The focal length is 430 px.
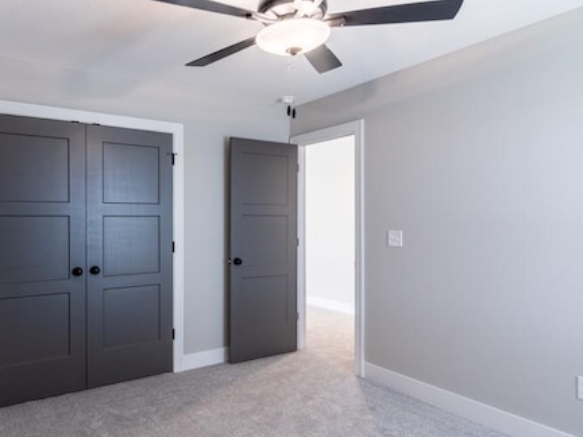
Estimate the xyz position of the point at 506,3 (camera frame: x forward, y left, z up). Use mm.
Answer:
(2561, -1135, 1146)

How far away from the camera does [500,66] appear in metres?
2.98

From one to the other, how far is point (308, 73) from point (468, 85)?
1152 millimetres

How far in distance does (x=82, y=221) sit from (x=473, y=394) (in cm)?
303

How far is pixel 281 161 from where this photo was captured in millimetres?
4314

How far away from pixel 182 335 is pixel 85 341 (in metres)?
0.85

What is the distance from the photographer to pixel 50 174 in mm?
3002

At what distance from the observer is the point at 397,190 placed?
355 centimetres

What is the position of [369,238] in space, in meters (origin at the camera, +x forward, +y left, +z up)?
(3.75, -0.63, -0.17)

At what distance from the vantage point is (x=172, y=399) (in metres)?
3.05

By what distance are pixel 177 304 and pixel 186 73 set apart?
6.28ft

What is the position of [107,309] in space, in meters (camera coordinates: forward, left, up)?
(3.27, 1.47, -0.72)

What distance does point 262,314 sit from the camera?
163 inches

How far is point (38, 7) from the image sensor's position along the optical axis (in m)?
2.28

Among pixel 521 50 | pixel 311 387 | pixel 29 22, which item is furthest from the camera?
pixel 311 387

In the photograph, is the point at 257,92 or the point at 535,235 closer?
the point at 535,235

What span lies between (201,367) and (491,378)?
89.7 inches

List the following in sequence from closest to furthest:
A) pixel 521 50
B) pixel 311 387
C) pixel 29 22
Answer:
pixel 29 22
pixel 521 50
pixel 311 387

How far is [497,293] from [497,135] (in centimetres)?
101

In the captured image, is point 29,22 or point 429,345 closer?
point 29,22

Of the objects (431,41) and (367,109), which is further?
(367,109)

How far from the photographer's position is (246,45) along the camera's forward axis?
7.02 ft

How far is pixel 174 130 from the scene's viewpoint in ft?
12.2
